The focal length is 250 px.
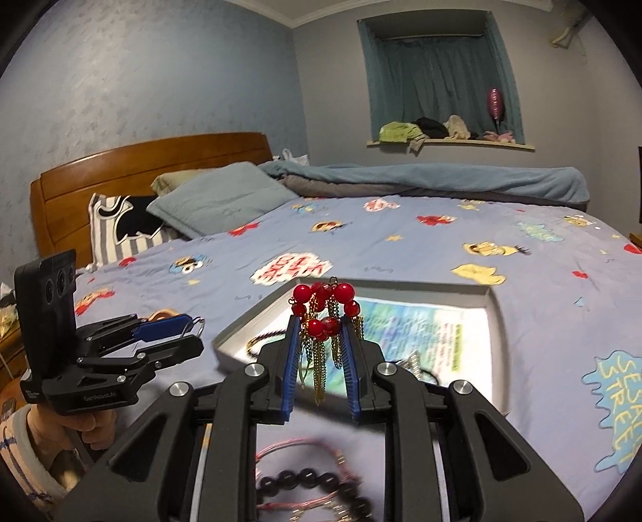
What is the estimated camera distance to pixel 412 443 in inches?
1.82

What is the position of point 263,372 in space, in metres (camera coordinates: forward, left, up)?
(0.076, 0.018, -0.036)

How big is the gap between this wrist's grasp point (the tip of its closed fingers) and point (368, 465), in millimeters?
114

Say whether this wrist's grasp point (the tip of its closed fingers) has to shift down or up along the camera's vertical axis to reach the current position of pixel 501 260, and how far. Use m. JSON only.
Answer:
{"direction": "up", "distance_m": 0.042}

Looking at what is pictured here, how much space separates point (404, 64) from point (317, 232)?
2740mm

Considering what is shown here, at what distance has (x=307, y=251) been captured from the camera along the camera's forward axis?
0.595 m

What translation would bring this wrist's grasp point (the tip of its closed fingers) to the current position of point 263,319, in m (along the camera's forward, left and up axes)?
(0.202, 0.077, -0.041)

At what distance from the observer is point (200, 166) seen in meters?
1.319

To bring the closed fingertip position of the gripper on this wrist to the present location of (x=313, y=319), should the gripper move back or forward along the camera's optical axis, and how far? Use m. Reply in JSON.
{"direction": "back", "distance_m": 0.020}

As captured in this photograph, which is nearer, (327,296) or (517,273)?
(327,296)

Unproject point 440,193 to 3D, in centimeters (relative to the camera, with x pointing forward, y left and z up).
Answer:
(100.8, -56.4, 32.1)

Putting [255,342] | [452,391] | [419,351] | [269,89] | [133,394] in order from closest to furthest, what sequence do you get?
[452,391]
[133,394]
[419,351]
[255,342]
[269,89]

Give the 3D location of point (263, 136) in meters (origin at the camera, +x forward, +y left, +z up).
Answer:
(1.799, 0.450, 1.035)

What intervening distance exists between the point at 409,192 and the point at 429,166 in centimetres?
17.1

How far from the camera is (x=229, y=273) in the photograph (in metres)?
0.529

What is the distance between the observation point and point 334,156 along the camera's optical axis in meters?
2.381

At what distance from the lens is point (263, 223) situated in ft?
2.908

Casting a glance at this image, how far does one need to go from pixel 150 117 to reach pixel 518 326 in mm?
1754

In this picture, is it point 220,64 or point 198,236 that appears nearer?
point 198,236

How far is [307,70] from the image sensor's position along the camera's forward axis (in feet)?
6.734

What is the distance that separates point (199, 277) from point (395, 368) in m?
0.539

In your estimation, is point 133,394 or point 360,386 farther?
point 133,394

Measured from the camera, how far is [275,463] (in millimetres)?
140

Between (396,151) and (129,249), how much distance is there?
220.9 centimetres

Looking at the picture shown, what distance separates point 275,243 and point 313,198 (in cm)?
69.4

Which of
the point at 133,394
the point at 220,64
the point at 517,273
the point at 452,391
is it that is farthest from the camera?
the point at 220,64

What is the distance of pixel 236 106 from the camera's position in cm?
156.6
